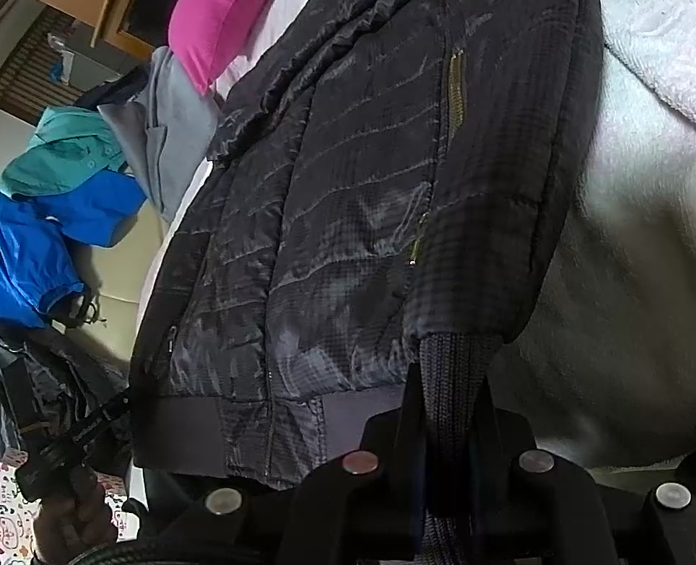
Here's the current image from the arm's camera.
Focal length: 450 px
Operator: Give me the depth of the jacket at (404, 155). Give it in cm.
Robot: Close to 22.0 cm.
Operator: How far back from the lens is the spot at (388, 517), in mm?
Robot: 73 mm from the camera.
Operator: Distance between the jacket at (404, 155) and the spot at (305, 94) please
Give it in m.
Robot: Approximately 0.199 m.
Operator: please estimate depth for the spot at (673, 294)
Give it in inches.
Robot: I'd estimate 4.3 in.
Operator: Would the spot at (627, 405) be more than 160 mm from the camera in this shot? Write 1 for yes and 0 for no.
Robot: 0
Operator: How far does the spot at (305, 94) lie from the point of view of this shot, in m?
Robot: 0.375 m.
